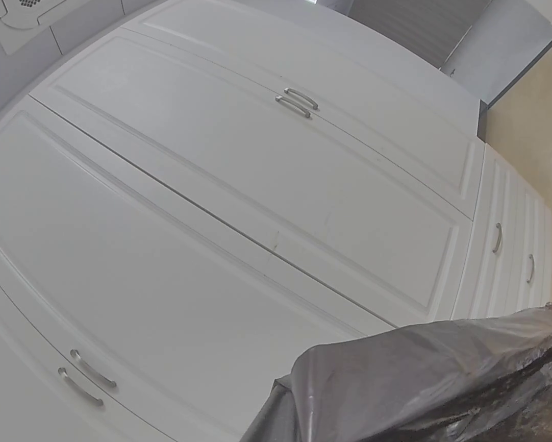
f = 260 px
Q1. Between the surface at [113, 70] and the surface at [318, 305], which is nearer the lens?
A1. The surface at [318, 305]

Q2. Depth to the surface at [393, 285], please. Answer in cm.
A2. Approx. 53.0cm

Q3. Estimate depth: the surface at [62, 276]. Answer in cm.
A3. Approx. 44.5cm

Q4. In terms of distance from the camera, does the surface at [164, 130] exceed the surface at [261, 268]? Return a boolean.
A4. True

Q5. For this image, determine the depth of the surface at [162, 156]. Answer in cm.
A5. Approx. 57.9cm

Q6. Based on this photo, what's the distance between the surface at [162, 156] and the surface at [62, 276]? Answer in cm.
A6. Approx. 32.9cm

